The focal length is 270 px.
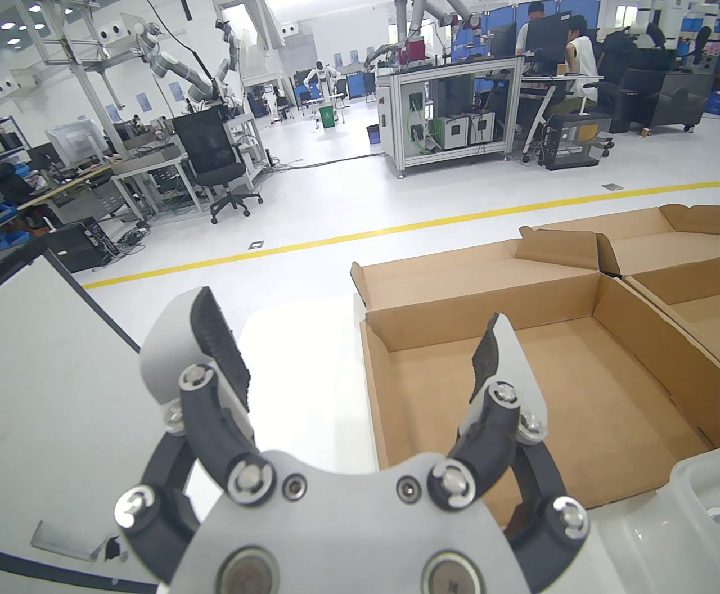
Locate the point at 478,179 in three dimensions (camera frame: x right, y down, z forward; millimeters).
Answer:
(1239, -1157, 2532)

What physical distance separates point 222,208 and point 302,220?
1108 mm

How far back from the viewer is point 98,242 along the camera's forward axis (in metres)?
2.517

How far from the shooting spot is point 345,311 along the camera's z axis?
0.466 m

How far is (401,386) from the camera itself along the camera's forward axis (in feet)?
1.072

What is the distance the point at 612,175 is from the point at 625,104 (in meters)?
1.260

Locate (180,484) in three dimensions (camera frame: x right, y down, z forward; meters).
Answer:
(-0.047, 0.051, 0.071)

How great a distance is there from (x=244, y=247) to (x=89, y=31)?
144.80 inches

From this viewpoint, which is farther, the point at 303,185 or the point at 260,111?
the point at 260,111

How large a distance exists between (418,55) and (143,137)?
127.53 inches

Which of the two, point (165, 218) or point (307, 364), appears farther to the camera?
point (165, 218)

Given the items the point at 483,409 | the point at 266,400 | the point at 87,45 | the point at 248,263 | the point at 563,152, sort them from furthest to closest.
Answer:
the point at 87,45 → the point at 563,152 → the point at 248,263 → the point at 266,400 → the point at 483,409

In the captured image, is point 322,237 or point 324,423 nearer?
point 324,423

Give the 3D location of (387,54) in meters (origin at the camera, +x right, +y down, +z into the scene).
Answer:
(0.526, -3.391, 3.536)

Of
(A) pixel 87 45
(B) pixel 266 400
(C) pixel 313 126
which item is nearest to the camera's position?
(B) pixel 266 400

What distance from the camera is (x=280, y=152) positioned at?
4.414m

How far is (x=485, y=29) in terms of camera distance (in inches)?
103.42

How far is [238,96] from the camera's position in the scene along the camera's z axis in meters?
4.003

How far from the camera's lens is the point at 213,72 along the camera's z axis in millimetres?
3625

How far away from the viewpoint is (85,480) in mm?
348

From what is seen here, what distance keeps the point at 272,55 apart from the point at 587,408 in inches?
289.27

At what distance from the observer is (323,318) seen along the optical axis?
1.513ft

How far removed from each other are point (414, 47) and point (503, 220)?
1981mm
